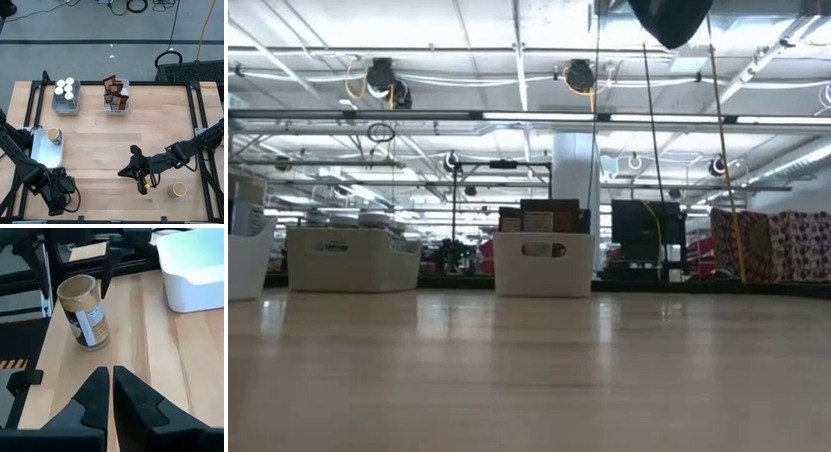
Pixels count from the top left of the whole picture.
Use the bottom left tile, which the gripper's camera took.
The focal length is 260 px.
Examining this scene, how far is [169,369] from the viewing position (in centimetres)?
36.6

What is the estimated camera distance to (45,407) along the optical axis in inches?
14.08

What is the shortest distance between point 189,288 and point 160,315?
6.7 centimetres

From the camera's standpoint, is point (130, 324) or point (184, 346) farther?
point (130, 324)

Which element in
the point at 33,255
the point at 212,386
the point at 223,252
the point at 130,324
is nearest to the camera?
the point at 33,255

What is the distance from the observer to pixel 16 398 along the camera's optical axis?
0.380m

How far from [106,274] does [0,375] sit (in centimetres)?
153.6

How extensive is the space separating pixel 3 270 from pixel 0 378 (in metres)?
1.664

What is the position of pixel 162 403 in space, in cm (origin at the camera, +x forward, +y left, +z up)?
(7.3, -1.4, -1.8)

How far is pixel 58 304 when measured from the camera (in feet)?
1.753

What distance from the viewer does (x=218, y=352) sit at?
0.371 metres

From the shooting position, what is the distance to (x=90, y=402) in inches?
2.79

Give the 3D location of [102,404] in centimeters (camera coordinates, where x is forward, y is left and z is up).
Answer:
(7.1, 0.3, -1.8)

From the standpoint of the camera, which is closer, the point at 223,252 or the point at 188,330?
the point at 188,330

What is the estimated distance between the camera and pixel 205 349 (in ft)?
1.244

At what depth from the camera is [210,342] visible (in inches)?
15.29

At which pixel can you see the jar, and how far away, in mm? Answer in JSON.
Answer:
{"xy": [84, 313], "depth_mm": 357}

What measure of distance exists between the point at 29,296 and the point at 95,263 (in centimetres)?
188.0
